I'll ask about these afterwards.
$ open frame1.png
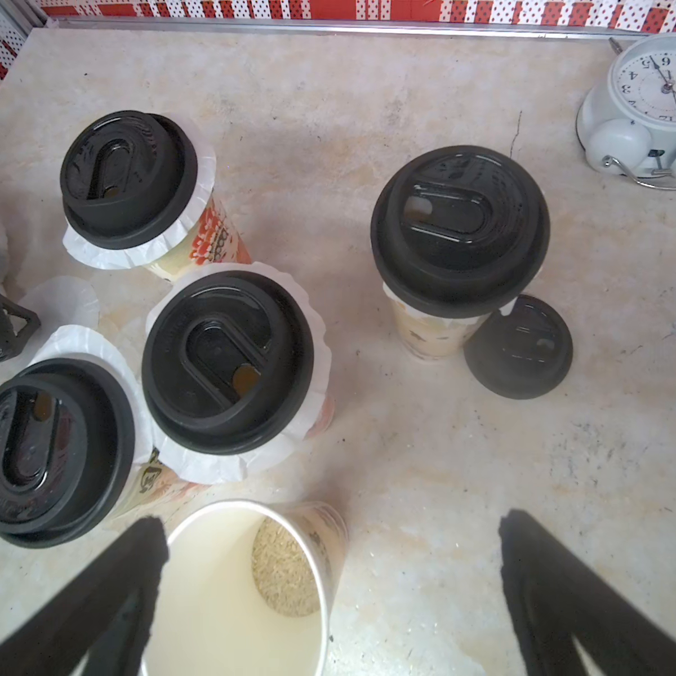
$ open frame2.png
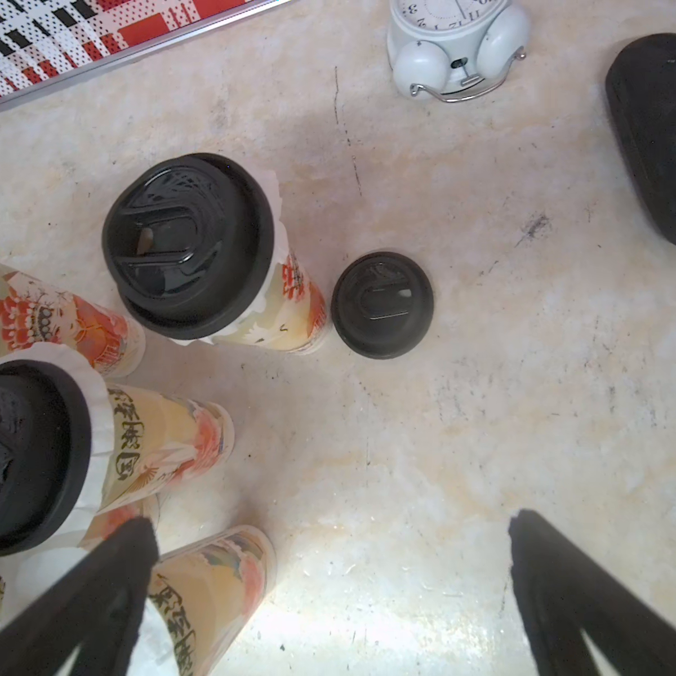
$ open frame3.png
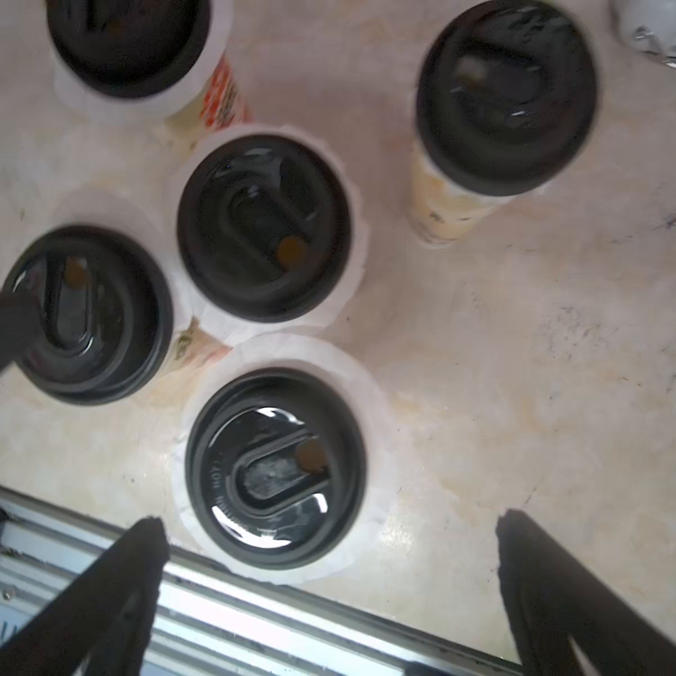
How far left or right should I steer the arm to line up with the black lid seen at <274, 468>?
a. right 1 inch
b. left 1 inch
b
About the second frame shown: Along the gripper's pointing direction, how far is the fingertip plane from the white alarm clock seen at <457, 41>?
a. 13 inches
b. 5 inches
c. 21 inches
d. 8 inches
a
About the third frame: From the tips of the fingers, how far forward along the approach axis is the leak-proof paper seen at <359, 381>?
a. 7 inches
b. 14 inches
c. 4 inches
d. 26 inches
c
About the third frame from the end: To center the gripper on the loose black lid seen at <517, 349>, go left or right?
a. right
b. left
a
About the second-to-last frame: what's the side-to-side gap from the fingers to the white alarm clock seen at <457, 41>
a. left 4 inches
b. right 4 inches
b
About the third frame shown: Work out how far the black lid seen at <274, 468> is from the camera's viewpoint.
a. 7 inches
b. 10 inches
a
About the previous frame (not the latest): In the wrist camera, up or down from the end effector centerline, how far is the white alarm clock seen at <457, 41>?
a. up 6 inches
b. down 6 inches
a
